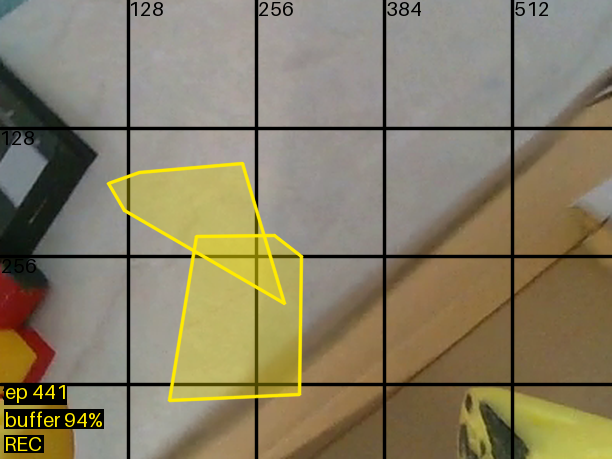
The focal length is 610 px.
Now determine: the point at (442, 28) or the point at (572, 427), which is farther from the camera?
That's the point at (442, 28).

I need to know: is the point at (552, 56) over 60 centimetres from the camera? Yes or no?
No.

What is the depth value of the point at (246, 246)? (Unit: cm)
That's 40.1 centimetres.

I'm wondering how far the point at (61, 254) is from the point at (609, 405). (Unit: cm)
Close to 37.4 centimetres.

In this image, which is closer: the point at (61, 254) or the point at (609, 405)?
The point at (609, 405) sits closer.

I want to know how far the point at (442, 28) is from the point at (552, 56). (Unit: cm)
Just about 6.4 centimetres.

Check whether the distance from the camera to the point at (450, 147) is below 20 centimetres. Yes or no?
No.

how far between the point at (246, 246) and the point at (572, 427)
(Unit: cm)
They're about 32.9 centimetres apart.

